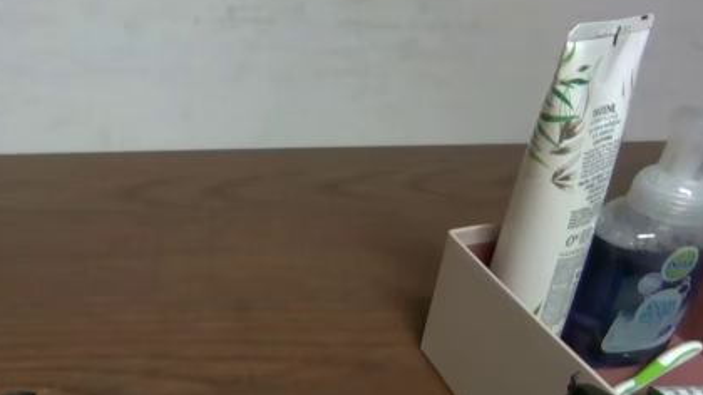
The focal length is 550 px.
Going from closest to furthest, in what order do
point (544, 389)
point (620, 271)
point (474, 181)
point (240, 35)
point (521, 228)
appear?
point (544, 389)
point (521, 228)
point (620, 271)
point (240, 35)
point (474, 181)

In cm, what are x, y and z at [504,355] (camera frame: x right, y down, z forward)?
(7.6, 8.0, 27.9)

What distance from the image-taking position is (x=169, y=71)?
0.55 metres

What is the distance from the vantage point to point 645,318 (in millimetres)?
345

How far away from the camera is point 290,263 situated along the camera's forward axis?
0.43 metres

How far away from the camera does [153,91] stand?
0.56 m

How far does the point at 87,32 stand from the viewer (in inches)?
20.13

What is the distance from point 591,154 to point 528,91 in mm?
435

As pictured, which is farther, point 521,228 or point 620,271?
point 620,271

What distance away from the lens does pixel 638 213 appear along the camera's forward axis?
1.078 feet

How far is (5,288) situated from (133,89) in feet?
0.85

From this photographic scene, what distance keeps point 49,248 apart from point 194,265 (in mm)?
120

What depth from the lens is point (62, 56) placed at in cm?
51.4

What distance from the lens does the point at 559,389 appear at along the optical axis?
0.803 feet

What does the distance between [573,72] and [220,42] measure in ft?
1.29

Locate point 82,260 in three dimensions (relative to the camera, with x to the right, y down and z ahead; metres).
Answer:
(-0.210, 0.049, 0.402)

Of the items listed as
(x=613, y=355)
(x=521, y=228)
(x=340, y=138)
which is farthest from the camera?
(x=340, y=138)

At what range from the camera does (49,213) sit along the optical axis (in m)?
0.45

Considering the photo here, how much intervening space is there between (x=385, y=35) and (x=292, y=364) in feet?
1.28

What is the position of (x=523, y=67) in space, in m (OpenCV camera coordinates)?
(0.197, -0.151, 0.668)

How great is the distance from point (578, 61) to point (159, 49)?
0.42 metres

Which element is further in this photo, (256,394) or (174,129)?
(174,129)

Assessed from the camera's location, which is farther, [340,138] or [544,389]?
[340,138]
